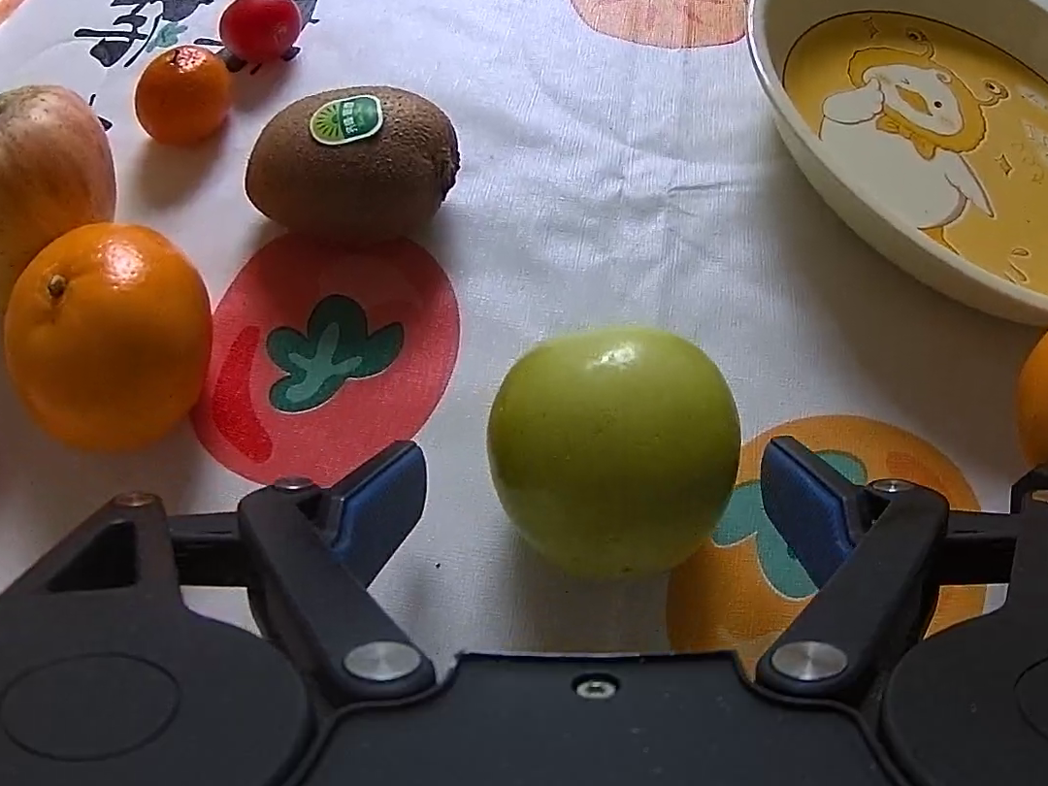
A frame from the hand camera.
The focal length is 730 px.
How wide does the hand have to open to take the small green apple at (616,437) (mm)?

~48 millimeters

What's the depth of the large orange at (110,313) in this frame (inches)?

~5.5 inches

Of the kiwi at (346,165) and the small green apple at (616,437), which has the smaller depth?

The small green apple

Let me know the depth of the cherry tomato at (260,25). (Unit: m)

~0.238 meters

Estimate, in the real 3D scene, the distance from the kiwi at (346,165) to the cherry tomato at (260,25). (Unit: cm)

~10.5 centimeters

